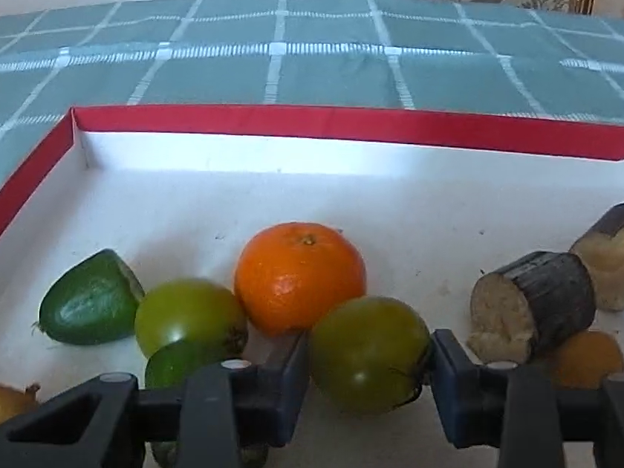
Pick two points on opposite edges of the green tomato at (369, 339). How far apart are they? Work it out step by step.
Actual span ~ 3.0 cm
Endpoints: (369, 296), (369, 413)
Apparent span = 413 - 296 = 117 px
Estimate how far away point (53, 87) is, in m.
0.355
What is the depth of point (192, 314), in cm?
15.6
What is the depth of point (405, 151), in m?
0.271
